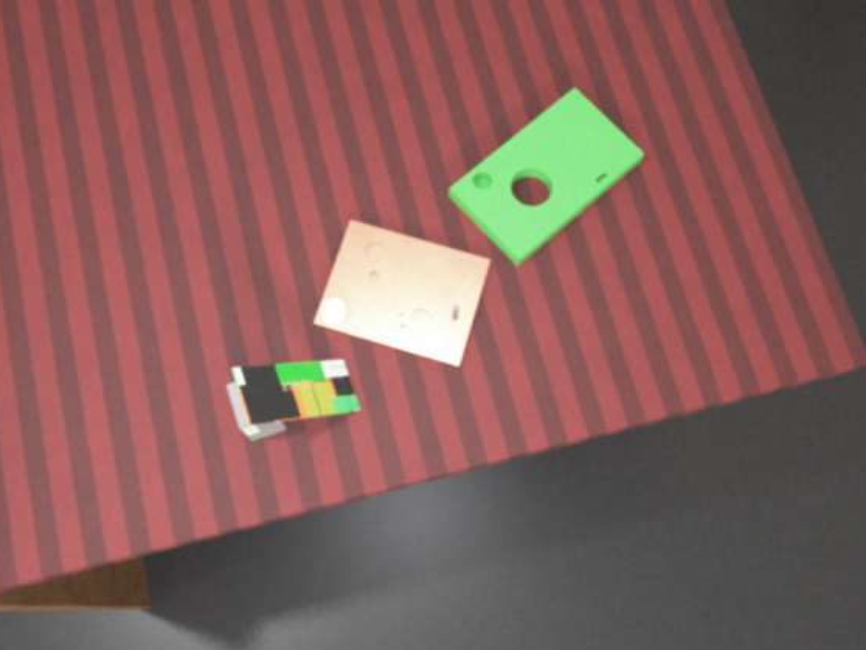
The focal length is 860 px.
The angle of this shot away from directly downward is 19 degrees.
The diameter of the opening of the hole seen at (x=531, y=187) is 2.0 inches.
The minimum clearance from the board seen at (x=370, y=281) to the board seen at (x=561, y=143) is 0.8 inches.
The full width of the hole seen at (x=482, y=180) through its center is 0.9 inches.
